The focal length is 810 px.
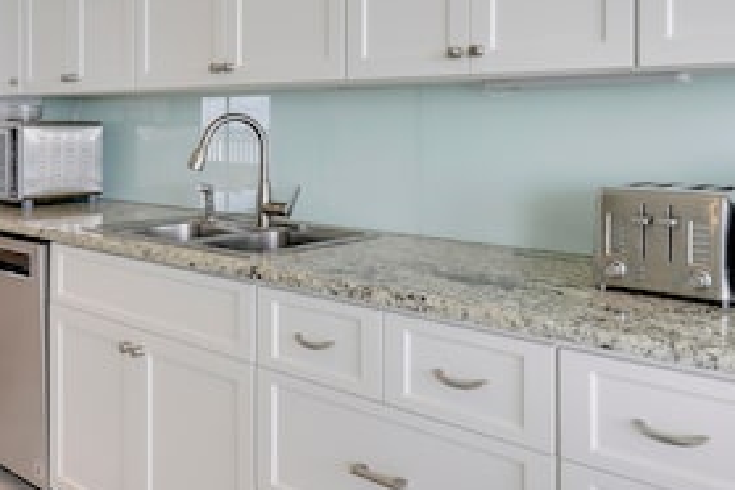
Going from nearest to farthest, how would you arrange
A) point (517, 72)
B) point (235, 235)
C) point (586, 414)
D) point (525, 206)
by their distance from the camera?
1. point (586, 414)
2. point (517, 72)
3. point (525, 206)
4. point (235, 235)

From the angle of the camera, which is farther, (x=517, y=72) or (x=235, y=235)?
(x=235, y=235)

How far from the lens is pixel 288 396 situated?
1862mm

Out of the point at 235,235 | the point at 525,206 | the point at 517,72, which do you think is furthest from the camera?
the point at 235,235

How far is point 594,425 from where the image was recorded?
1.43m

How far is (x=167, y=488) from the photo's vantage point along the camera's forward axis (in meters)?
2.19

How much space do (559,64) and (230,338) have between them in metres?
0.99

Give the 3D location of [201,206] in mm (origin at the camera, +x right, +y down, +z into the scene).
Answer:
(-626, -149, 2971)

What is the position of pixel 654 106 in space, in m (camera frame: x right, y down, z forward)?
(0.66, -0.33, 1.93)

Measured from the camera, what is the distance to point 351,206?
98.8 inches

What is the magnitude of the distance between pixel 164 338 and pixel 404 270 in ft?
2.31

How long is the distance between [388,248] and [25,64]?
1.89 m

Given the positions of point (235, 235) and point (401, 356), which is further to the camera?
point (235, 235)

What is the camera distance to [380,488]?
173 centimetres

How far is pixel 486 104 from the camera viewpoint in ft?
7.15

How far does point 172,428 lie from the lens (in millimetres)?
2146

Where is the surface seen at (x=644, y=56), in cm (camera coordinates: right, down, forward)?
(54, -38, 160)

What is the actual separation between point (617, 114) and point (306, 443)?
1.06m

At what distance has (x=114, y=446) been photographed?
2347 millimetres

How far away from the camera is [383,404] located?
1693 mm

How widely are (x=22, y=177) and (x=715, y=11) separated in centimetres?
243

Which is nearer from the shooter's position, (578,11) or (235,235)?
(578,11)

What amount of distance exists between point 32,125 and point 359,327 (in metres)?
1.88
